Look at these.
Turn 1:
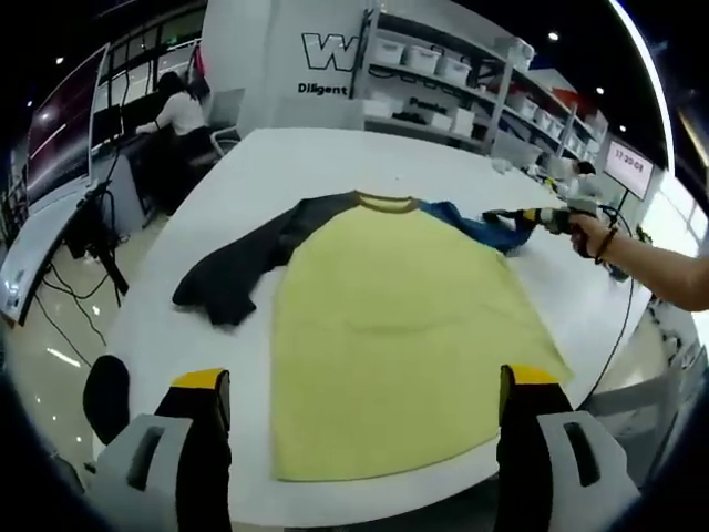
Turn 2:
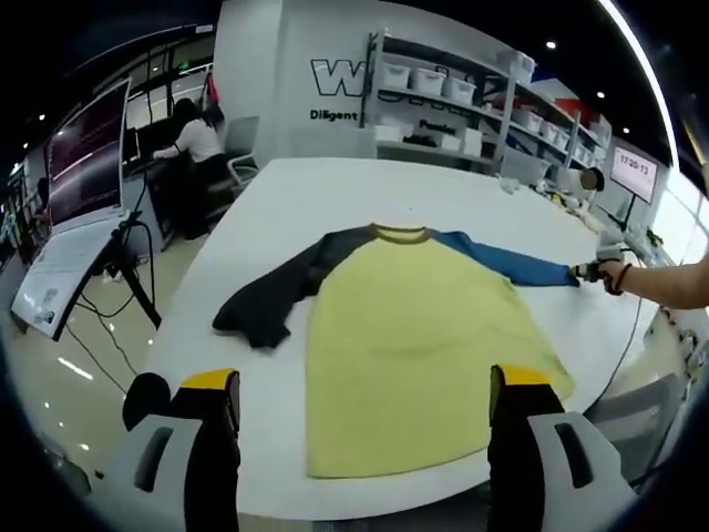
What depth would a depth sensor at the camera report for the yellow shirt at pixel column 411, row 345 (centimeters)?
About 27.5 centimetres
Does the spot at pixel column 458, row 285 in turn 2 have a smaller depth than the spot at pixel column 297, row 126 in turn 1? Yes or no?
Yes
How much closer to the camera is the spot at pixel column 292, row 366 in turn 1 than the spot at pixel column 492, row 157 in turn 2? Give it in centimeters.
199.7 centimetres
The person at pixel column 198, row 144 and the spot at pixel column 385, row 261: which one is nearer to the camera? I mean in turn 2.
The spot at pixel column 385, row 261
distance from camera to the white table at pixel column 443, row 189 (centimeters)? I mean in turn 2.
About 80.1 centimetres
